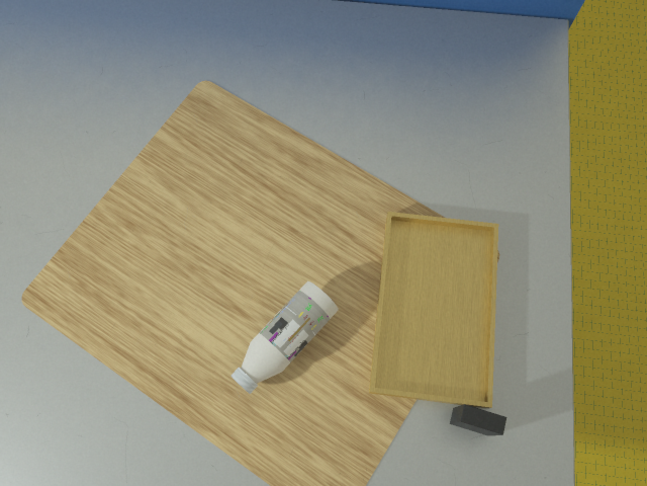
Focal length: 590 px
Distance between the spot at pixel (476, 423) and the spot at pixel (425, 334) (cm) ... 12
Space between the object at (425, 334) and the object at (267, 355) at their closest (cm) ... 5
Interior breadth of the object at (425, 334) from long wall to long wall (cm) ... 13
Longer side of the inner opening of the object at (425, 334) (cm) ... 21
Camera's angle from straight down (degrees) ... 19
